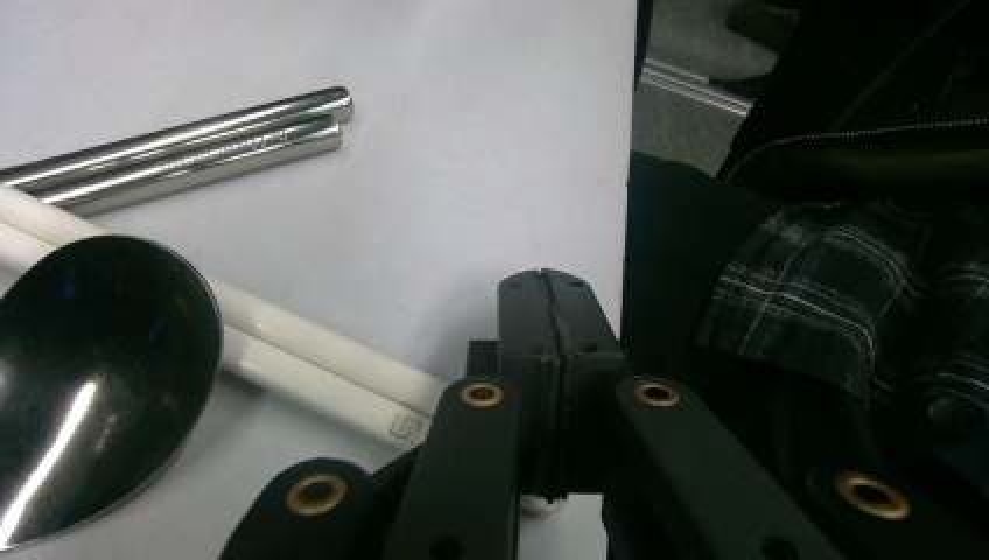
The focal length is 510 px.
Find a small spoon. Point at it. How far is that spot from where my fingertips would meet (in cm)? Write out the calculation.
Where the fingertips would meet: pixel (537, 313), depth ≈ 11.4 cm
Small spoon: pixel (94, 386), depth ≈ 8.3 cm
Ahead = object depth - fingertip depth = 8.3 - 11.4 = -3.1 cm
Right of the fingertips ≈ -7.6 cm
Down from the fingertips ≈ 1.0 cm
Distance = sqrt(ahead^2 + right^2 + down^2) = sqrt((-3.1)^2 + (-7.6)^2 + 1.0^2) = 8.3 cm
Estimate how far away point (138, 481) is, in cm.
8.3
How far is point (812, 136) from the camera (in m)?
0.311
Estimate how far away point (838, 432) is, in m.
0.195
